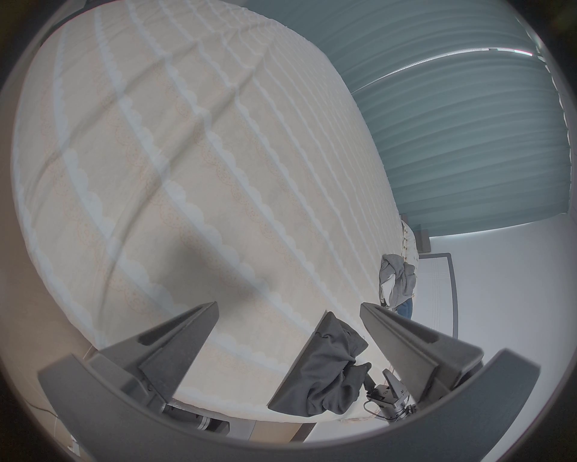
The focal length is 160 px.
[request] What's the z-distance of pixel [267, 320] from the camera?
Options: 10.8 cm | 31.5 cm | 18.4 cm
[reply] 18.4 cm
[request] Does pixel [341, 193] lie beyond 20 cm of the camera?
Options: No | Yes
[reply] Yes
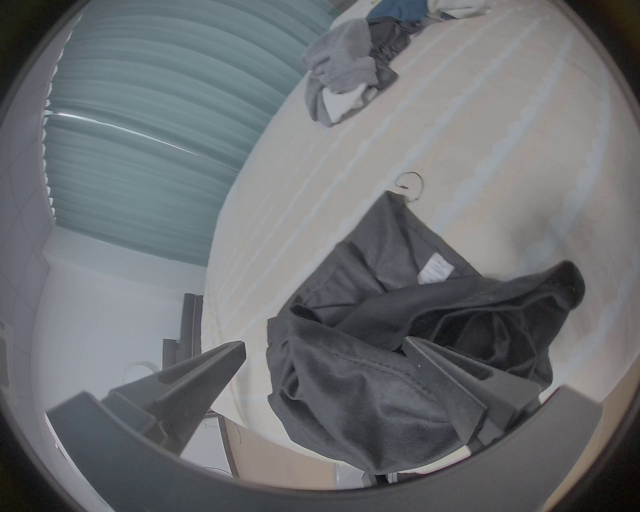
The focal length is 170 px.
[request] What's the z-distance of pixel [250, 179] from the camera?
Options: 45.0 cm | 27.2 cm | 74.5 cm
[reply] 74.5 cm
[request] Does pixel [214, 145] lie beyond 60 cm of the camera?
Options: No | Yes
[reply] Yes
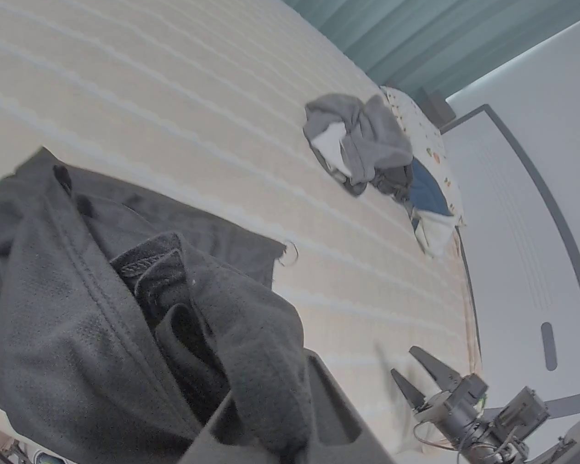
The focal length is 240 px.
[request] What's the z-distance of pixel [313, 213] from the camera?
Options: 36.6 cm | 12.2 cm | 21.1 cm | 63.4 cm
[reply] 36.6 cm
[request] Does pixel [471, 306] lie beyond 51 cm of the camera?
Options: No | Yes
[reply] Yes
